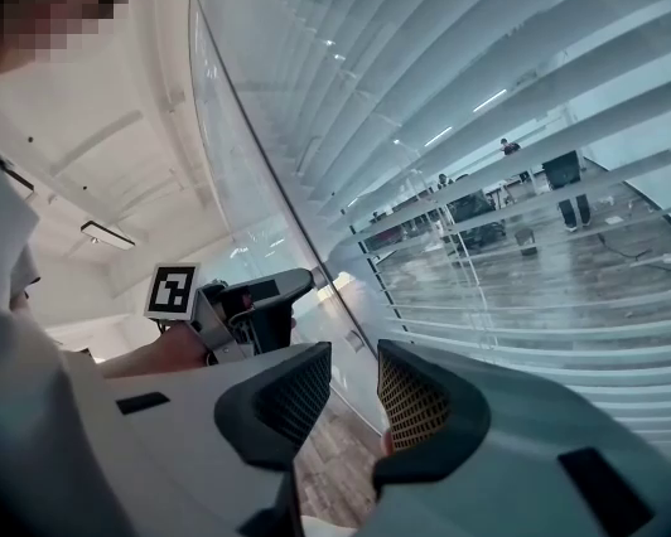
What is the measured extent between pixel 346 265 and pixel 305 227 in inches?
2.94

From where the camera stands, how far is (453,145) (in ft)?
0.266

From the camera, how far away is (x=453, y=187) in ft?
0.313

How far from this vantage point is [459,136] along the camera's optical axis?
2.98 inches

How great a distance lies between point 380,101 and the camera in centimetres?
9.8

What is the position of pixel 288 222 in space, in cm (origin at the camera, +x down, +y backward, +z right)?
(-6.5, -26.5, -6.8)

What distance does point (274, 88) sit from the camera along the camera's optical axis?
0.574 ft

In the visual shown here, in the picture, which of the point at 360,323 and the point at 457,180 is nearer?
the point at 457,180

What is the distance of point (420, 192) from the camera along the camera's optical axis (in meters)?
0.116

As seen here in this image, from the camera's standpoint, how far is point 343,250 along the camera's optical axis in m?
0.233

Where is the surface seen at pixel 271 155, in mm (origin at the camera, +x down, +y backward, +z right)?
(-157, -238, -93)

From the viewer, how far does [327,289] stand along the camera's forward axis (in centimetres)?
26.8

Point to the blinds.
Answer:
(520, 119)

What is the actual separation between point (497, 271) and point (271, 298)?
21.3 centimetres

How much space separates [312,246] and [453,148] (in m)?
0.205

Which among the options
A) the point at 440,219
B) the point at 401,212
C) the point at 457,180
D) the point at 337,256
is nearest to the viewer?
the point at 457,180

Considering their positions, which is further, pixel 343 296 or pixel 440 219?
pixel 343 296

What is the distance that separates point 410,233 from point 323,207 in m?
0.119
